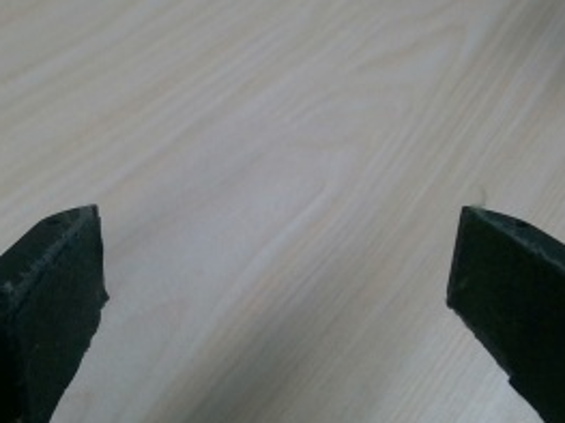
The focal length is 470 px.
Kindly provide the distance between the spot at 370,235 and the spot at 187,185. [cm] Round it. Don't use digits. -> Seven centimetres.
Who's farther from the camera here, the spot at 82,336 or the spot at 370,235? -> The spot at 370,235.
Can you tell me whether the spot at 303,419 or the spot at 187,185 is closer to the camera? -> The spot at 303,419.
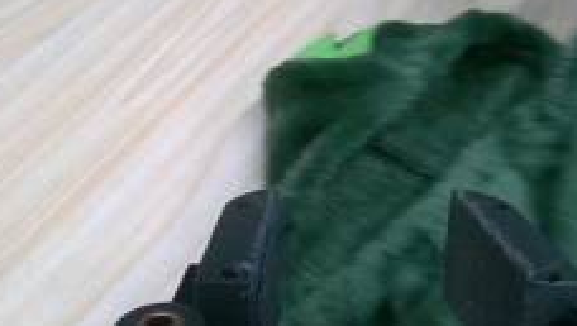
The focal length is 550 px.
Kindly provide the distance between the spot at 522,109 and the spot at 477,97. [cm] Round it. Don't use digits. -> Three centimetres.
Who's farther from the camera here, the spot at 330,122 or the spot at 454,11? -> The spot at 454,11.
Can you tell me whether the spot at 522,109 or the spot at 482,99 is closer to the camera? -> The spot at 522,109.
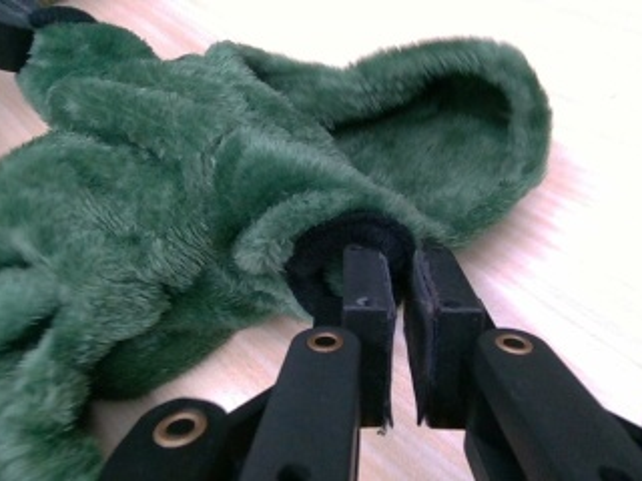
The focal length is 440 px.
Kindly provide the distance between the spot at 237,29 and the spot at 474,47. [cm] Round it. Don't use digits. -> Eighteen centimetres.
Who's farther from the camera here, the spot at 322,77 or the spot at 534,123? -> The spot at 322,77.
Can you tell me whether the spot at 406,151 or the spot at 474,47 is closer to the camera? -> The spot at 474,47.
